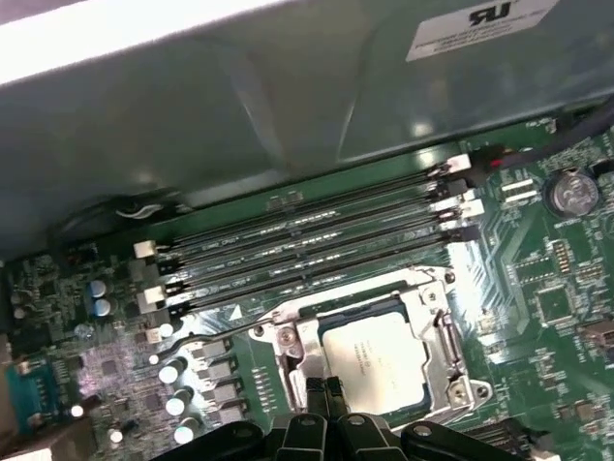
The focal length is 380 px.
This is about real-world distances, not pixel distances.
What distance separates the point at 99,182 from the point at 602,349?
0.23m

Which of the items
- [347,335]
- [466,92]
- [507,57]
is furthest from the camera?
[347,335]

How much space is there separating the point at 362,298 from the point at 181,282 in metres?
0.09

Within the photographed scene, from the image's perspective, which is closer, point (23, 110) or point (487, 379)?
point (23, 110)

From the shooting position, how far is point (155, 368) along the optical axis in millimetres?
182

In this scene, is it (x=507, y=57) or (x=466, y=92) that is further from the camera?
(x=466, y=92)

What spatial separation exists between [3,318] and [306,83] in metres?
0.18

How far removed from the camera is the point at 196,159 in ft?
0.41

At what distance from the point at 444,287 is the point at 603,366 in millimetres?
86

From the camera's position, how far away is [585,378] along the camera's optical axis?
17.9cm

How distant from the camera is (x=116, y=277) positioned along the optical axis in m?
0.18

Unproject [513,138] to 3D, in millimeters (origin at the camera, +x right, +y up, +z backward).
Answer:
(100, 44, -185)

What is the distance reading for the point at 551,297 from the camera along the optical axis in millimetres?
181

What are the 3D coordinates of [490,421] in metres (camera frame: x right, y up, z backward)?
(0.087, -0.090, -0.178)

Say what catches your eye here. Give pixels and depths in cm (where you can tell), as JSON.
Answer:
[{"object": "cpu cover", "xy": [297, 343], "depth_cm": 17.6}, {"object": "thin wire locking lever", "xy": [221, 334]}, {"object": "grey case wall", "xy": [239, 96], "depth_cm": 8.5}]

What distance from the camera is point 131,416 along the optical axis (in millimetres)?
181

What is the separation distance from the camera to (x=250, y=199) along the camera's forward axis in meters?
0.18

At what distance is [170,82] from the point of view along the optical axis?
0.07 m
